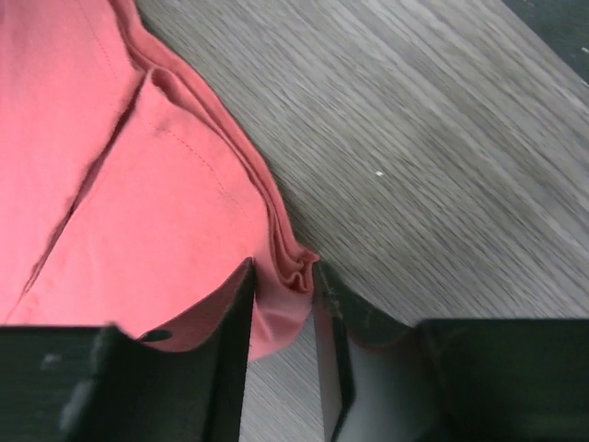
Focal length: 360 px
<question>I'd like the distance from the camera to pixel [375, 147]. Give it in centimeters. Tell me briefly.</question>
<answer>Its depth is about 12.5 centimeters.</answer>
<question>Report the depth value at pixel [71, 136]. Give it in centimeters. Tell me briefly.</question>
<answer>The depth is 17.6 centimeters.</answer>
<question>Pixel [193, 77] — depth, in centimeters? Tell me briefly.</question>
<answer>The depth is 14.2 centimeters.</answer>
